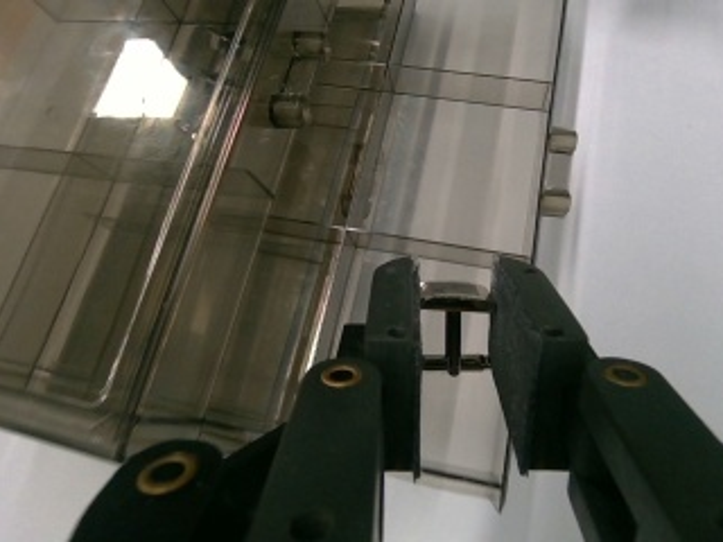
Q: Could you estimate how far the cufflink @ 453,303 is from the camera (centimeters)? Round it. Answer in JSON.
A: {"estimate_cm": 9}
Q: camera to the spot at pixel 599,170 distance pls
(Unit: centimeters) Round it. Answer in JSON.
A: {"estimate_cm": 21}
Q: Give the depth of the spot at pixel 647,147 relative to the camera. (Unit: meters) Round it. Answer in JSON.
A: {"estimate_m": 0.21}
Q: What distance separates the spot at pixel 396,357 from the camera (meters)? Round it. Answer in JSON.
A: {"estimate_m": 0.07}
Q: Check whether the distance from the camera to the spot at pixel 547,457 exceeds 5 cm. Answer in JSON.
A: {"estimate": true}
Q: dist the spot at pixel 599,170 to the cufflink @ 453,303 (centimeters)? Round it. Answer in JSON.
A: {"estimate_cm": 16}
